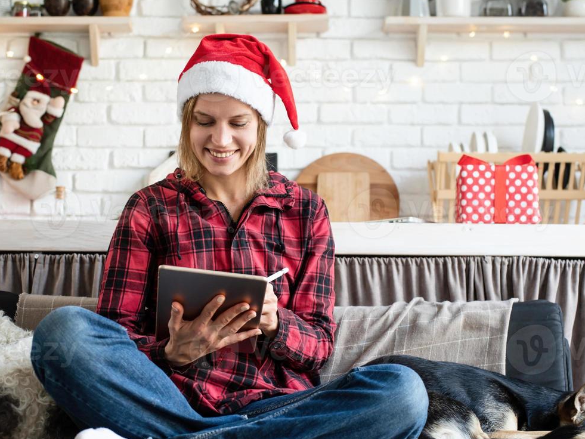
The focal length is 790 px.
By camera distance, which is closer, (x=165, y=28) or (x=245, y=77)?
(x=245, y=77)

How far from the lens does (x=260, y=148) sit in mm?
1724

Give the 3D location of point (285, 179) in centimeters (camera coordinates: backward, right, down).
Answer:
(-177, -2, -9)

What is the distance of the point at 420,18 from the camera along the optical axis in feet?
9.46

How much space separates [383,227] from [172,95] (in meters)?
1.13

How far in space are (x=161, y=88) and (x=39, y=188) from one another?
1.95 ft

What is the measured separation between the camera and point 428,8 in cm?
296

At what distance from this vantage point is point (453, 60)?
120 inches

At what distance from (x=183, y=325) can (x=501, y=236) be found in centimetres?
120

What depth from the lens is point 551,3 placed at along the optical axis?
307 cm

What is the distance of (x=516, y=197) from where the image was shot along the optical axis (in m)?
2.39

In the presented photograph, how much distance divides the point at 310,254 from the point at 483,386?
0.44 m

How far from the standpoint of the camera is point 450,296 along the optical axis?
2245 millimetres

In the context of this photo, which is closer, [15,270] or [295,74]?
[15,270]

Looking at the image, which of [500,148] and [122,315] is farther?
[500,148]

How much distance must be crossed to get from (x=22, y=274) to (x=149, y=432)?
1.08 metres

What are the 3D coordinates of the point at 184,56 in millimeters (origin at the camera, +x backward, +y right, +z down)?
(-2988, -409, -617)

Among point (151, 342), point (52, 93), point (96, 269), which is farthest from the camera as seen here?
point (52, 93)

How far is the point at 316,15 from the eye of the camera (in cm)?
286

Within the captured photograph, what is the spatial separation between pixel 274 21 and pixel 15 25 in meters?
0.95

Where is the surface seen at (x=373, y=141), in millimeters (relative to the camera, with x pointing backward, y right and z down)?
(-3023, 304, -297)

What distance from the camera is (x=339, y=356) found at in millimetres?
1844

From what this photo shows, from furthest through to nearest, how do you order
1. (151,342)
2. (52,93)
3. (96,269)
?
1. (52,93)
2. (96,269)
3. (151,342)
